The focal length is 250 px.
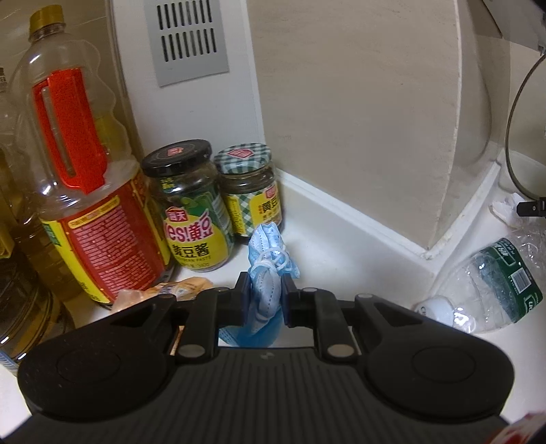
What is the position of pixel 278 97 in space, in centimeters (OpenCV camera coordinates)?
(1.2, -12.6, 25.1)

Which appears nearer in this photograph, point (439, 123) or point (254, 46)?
point (439, 123)

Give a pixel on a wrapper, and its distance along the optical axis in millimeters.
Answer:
(184, 286), 176 millimeters

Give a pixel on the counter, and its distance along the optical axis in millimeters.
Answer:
(341,246), 238 millimeters

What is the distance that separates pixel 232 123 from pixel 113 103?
5.51 inches

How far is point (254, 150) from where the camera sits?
0.840 feet

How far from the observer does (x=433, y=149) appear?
13.2 cm

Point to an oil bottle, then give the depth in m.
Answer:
(81, 191), 0.153 m

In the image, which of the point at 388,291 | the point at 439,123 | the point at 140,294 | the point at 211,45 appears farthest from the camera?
the point at 211,45

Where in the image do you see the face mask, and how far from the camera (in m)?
(265, 273), 0.147 m

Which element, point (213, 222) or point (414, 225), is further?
point (213, 222)

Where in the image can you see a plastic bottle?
(494, 279)

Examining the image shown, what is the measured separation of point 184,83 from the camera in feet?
0.758

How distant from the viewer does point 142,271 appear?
20.8cm

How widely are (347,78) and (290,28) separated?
3.25 inches

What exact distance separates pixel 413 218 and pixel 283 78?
0.179 metres

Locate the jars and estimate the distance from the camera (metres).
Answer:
(191, 204), 0.214 metres

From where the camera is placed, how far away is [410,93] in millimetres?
129

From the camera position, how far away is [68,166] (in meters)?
0.145

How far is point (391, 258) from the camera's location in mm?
187

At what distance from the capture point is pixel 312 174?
0.256m

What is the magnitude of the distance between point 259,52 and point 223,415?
30.1 centimetres

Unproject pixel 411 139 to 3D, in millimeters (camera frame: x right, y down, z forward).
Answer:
(96, -51, 144)
